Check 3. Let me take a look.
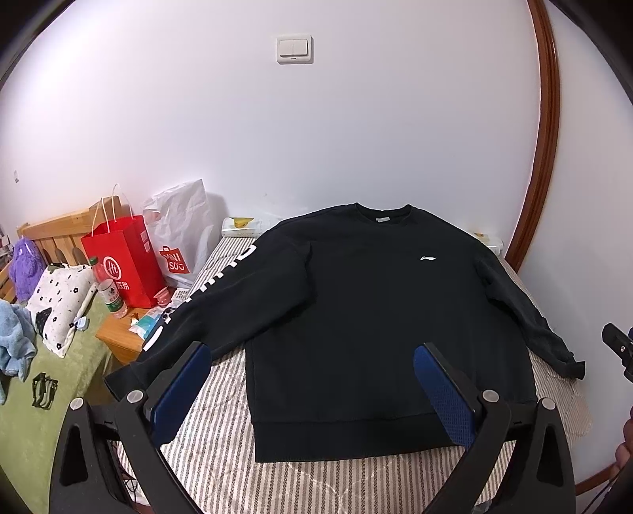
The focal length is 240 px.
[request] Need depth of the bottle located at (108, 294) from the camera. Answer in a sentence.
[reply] It's 0.516 m away.
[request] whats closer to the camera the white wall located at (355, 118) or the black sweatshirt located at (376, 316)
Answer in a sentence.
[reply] The black sweatshirt is closest.
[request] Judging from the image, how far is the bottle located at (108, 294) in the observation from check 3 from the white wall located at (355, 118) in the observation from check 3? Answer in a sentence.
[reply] I get 0.825 m.
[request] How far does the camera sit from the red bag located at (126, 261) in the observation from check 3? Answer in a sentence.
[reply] I'd say 0.517 m.
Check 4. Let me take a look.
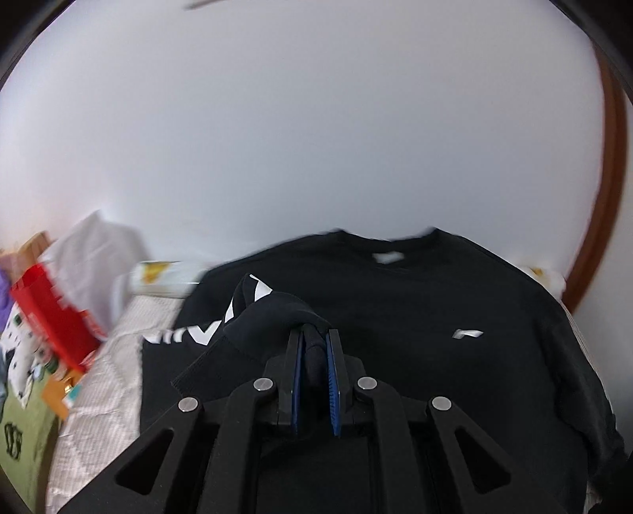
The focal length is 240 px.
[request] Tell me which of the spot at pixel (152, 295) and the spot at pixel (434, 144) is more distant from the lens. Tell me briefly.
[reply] The spot at pixel (152, 295).
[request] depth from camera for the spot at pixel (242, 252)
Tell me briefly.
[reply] Roughly 0.388 m from the viewpoint.
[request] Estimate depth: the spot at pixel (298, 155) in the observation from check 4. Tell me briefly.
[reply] Estimated at 0.300 m.
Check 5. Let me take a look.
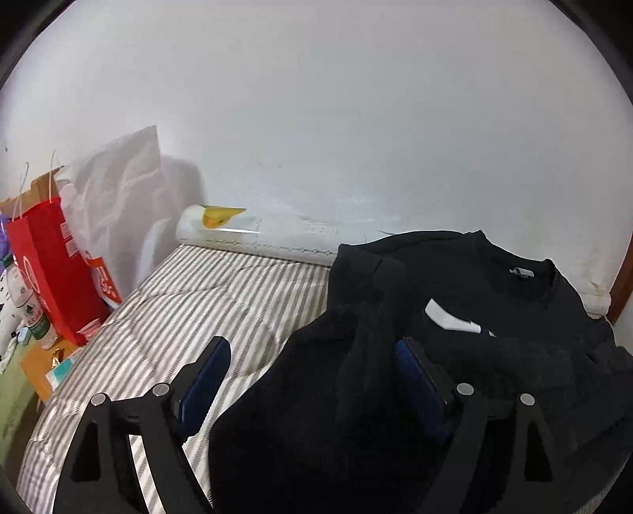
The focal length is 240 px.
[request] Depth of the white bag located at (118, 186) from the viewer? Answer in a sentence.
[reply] The camera is 0.227 m from the white bag located at (118, 186).
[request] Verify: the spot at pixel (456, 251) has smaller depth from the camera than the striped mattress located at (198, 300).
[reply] no
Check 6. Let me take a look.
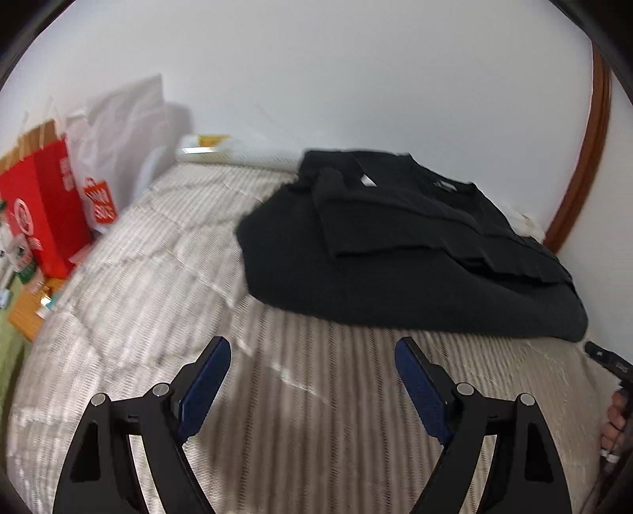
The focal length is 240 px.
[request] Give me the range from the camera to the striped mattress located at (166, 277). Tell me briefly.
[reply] Depth: 0.162 m.
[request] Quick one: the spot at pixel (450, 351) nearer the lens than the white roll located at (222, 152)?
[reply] yes
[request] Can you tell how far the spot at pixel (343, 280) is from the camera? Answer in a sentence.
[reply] The depth is 0.164 m.
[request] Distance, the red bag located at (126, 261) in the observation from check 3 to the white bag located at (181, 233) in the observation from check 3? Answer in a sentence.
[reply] My estimate is 0.183 m.
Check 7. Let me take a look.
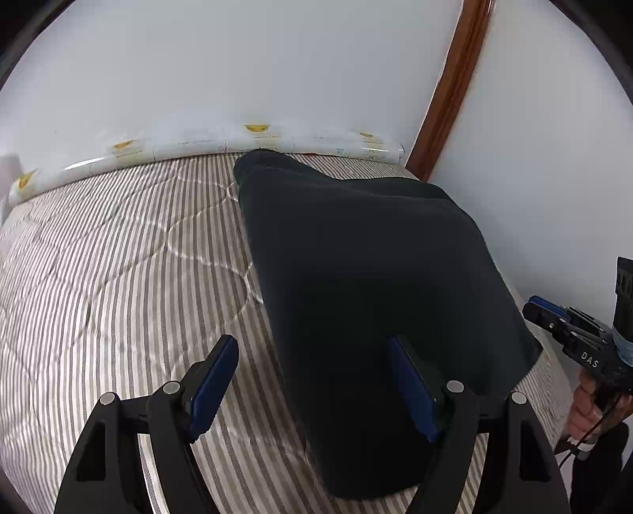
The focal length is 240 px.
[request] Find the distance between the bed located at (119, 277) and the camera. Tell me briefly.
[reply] Roughly 0.165 m from the viewpoint.
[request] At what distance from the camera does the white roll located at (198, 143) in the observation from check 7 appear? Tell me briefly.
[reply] 0.316 m or so.
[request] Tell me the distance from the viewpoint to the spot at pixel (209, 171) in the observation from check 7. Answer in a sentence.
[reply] I'd estimate 0.310 m.
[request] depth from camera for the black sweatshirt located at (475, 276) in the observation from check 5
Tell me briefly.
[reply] 0.224 m or so.
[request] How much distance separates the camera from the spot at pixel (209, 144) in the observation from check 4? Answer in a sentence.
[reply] That's 0.292 m.
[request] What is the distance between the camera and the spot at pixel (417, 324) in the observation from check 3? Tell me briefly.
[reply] Roughly 0.399 m.
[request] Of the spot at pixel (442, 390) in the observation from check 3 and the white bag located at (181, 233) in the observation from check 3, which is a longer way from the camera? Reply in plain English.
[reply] Farther: the white bag located at (181, 233) in the observation from check 3
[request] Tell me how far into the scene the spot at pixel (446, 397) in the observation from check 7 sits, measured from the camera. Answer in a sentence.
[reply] Its depth is about 0.065 m.
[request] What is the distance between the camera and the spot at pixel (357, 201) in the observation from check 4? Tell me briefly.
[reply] Looks like 0.330 m.
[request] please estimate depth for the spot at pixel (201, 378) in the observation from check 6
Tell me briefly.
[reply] About 0.078 m.
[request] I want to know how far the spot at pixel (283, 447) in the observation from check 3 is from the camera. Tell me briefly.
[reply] 0.223 m from the camera.
